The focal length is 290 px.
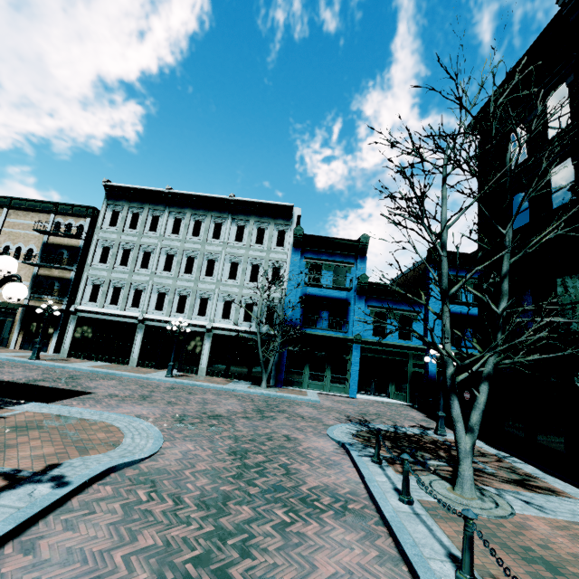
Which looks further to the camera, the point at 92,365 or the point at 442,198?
the point at 92,365

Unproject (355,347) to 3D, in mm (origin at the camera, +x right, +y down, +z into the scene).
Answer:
(4542, 4041, 20047)

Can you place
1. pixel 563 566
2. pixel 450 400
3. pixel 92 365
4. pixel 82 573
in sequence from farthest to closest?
pixel 92 365
pixel 450 400
pixel 563 566
pixel 82 573

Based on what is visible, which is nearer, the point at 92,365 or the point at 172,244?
the point at 92,365

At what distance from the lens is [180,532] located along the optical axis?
14.0 ft

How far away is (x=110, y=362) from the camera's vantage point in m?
20.6

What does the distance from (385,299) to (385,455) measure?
1389 cm

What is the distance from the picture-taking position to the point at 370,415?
14703 millimetres

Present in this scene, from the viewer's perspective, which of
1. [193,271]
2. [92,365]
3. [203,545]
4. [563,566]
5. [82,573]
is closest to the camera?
[82,573]

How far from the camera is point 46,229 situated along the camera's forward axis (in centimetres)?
2348

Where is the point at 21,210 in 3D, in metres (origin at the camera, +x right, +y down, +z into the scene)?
(-22.21, -6.55, 23.97)

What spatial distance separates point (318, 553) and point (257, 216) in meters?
21.0

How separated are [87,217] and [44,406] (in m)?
19.7

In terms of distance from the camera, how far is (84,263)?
23.9 meters

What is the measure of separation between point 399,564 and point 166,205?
24213 mm

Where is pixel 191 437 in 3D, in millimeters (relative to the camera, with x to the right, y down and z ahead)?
(-2805, 4227, 8273)

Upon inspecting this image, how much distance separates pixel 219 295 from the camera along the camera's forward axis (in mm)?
21594

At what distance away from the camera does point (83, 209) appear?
2398cm

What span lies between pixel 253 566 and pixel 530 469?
949 cm

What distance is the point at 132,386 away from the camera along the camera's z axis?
1424 cm

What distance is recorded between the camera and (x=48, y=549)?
3.64 metres

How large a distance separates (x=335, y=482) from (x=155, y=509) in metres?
3.80

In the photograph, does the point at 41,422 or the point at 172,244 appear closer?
the point at 41,422
